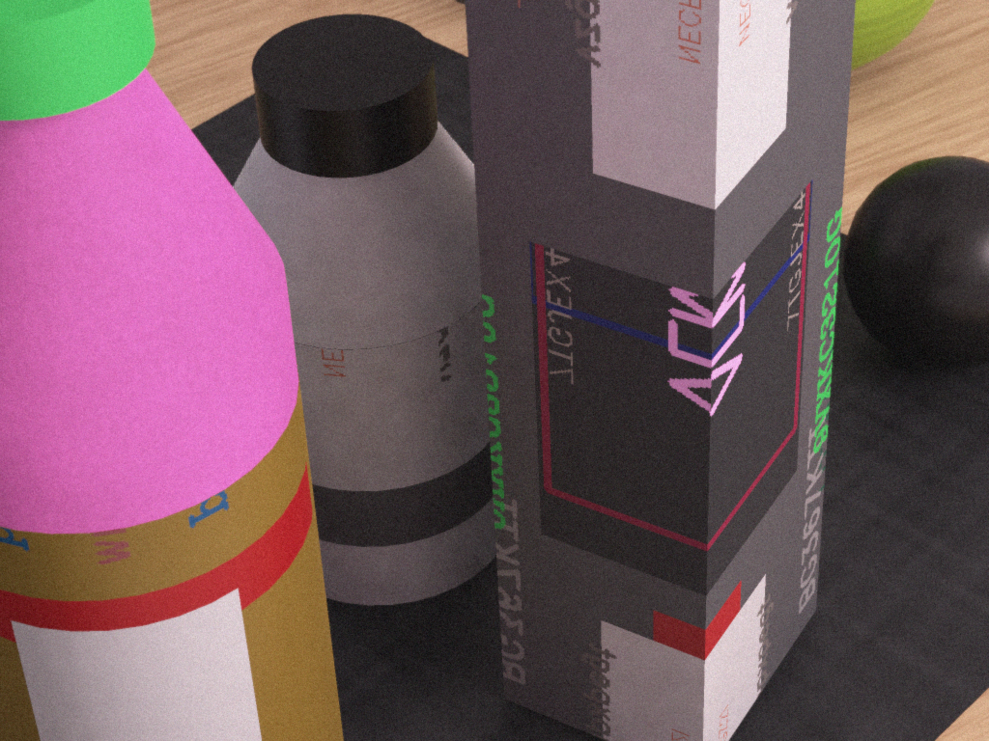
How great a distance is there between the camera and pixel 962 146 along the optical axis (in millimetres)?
540

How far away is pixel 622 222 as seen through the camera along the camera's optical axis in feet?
1.09

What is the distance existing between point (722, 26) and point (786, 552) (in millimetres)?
123

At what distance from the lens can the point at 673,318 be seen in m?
0.34

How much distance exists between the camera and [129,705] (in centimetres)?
32.3

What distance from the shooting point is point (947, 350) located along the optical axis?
1.504 ft

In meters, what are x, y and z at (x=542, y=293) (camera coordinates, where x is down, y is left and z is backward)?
(-0.011, -0.007, -0.348)

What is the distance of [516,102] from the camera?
1.077 feet

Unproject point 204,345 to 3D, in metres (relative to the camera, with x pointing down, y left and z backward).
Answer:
(-0.003, 0.037, -0.296)

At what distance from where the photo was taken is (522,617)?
39.6 centimetres

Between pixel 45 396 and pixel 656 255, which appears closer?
pixel 45 396

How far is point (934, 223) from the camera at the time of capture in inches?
17.75

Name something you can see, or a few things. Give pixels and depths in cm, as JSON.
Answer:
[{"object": "bottle", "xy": [378, 303], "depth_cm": 38.8}]

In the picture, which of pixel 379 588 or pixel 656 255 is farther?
pixel 379 588

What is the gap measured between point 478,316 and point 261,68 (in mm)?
57

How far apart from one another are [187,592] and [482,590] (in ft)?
0.42

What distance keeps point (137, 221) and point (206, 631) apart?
6.2 centimetres

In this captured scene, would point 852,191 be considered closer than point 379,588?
No
